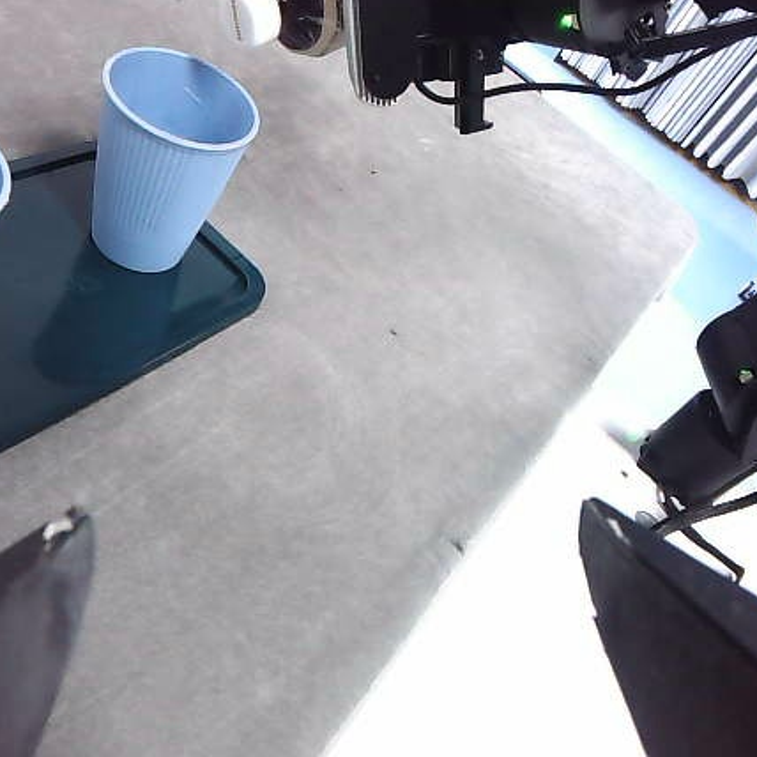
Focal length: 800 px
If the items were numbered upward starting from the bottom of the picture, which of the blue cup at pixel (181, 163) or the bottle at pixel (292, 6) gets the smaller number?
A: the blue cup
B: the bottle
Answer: A
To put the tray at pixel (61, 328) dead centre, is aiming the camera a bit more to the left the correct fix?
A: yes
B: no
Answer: A
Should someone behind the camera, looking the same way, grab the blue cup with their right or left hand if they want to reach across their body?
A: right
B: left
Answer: A
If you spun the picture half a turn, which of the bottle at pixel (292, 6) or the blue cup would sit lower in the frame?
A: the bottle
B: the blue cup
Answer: A
